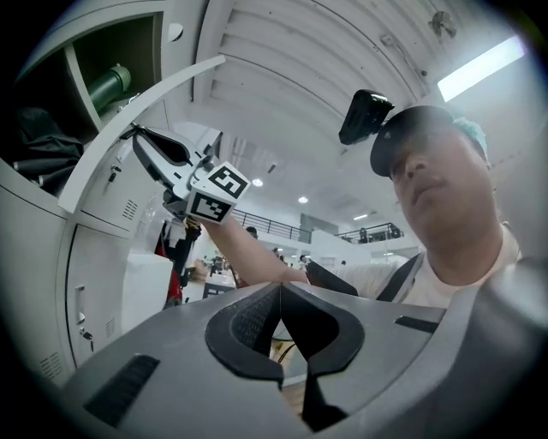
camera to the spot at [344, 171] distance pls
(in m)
1.617 m
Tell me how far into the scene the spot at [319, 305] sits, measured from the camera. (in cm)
6.6 cm
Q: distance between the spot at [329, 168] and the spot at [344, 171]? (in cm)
22.8 cm
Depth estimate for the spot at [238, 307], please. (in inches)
2.5 in
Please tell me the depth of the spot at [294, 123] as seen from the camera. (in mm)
1220 mm
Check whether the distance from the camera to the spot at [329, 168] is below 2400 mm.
yes
